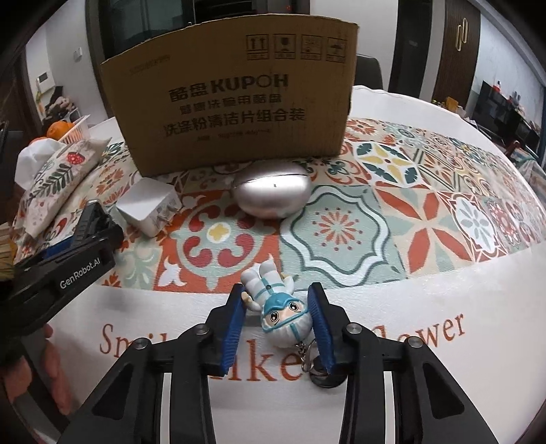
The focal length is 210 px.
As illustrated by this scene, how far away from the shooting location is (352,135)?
0.252m

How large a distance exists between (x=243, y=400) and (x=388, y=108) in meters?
0.532

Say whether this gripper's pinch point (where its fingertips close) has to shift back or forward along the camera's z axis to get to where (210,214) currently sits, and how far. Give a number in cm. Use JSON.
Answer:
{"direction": "forward", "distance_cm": 3.9}

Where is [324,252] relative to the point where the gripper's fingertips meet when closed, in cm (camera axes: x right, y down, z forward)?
(3.2, -2.4, 1.4)

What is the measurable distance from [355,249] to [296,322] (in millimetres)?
78

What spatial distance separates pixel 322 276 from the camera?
0.436 ft

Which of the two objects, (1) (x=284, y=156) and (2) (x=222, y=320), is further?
(1) (x=284, y=156)

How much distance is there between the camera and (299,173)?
154mm

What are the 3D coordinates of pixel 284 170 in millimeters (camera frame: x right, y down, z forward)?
(6, -48, 153)

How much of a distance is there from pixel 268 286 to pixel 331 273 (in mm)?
47

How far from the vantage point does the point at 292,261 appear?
0.140 m

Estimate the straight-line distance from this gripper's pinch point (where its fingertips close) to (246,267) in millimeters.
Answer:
27

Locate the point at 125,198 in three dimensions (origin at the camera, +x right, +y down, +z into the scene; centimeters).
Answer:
(-13.9, -3.4, 15.5)

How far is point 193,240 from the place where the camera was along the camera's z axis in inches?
6.00

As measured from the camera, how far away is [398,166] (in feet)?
0.688

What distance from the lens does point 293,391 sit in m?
0.091

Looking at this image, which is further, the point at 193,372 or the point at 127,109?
the point at 127,109

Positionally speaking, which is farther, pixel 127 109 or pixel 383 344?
pixel 127 109

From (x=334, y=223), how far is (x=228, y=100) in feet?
0.448

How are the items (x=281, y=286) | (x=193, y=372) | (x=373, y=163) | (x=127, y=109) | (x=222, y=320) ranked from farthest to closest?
(x=373, y=163) > (x=127, y=109) > (x=281, y=286) > (x=222, y=320) > (x=193, y=372)

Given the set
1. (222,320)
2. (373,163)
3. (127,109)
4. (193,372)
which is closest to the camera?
(193,372)

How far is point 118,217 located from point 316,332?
0.208 meters

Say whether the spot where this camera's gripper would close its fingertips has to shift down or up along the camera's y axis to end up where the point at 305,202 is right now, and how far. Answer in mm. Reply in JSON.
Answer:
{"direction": "up", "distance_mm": 61}

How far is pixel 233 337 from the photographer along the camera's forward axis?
0.272ft

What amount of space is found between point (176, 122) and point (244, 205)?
107mm

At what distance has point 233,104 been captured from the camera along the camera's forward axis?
15.4 cm

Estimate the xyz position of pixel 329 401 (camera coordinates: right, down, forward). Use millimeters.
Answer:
(29, 90, 86)
